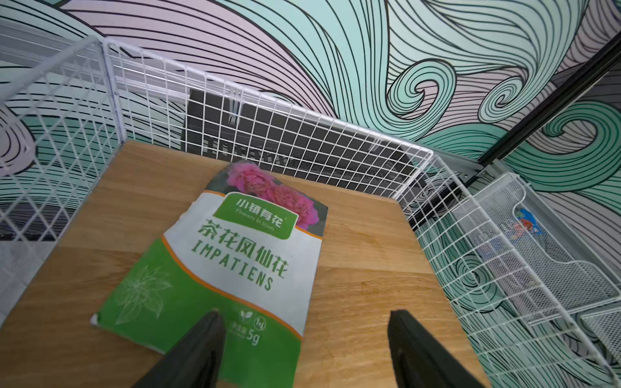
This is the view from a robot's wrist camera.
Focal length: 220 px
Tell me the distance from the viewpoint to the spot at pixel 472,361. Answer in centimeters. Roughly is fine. roughly 18 cm
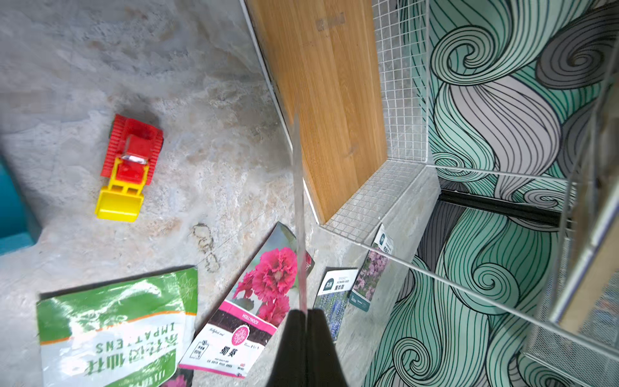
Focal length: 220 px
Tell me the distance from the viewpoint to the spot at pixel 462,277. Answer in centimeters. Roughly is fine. roughly 67 cm
